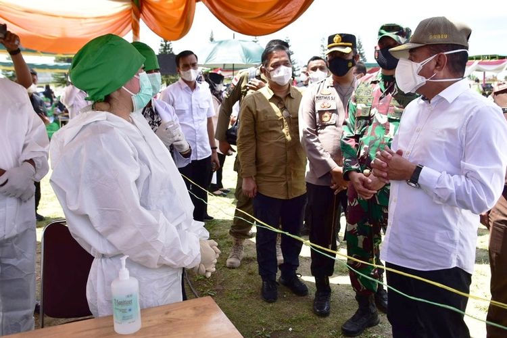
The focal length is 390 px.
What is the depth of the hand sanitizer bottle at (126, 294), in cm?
132.5
